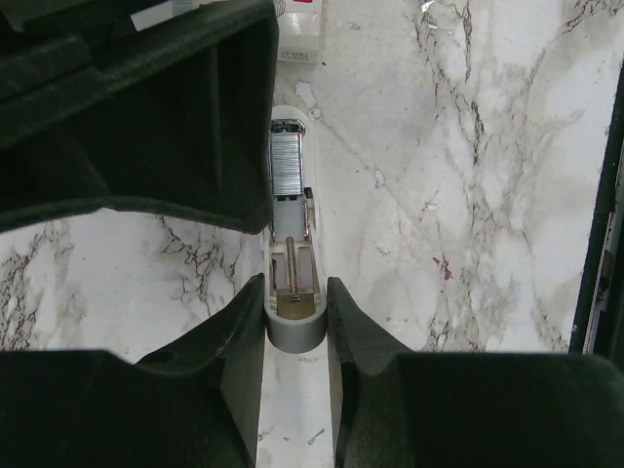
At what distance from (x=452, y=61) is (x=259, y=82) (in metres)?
0.118

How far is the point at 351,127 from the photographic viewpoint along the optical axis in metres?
0.187

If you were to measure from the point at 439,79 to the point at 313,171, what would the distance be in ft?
0.247

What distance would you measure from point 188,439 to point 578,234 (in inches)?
8.42

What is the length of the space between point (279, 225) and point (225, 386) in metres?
0.096

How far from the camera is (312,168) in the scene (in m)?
0.186

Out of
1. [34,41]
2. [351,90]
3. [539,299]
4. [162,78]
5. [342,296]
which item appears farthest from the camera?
[539,299]

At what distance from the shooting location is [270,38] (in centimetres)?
9.9

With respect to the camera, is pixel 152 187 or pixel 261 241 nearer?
pixel 152 187

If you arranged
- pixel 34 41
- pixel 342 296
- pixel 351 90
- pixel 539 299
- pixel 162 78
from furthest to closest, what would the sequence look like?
1. pixel 539 299
2. pixel 351 90
3. pixel 342 296
4. pixel 162 78
5. pixel 34 41

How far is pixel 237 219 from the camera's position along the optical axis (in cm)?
13.2

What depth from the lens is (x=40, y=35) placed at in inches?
2.60

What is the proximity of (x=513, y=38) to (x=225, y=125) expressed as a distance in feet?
0.500

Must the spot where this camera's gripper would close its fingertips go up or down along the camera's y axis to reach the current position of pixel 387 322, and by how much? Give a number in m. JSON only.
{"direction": "down", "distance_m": 0.026}

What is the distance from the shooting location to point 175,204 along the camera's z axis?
10.4cm

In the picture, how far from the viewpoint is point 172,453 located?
0.056m

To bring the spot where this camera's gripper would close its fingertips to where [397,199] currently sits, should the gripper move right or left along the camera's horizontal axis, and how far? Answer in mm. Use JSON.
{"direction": "right", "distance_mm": 48}

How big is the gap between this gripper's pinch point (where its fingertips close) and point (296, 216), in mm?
33

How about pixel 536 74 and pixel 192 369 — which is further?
pixel 536 74

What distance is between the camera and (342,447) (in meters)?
0.071

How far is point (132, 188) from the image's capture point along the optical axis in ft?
0.302

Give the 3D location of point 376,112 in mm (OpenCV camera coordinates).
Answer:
(30, -61, 186)

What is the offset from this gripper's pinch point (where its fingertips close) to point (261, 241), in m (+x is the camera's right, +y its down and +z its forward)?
(-0.020, -0.018, 0.046)

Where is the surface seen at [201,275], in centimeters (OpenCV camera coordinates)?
(-5.9, 1.9, 19.7)

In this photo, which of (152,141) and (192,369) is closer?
(192,369)

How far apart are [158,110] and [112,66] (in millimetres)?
27

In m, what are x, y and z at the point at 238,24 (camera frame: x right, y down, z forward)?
(-0.017, -0.048, 0.086)
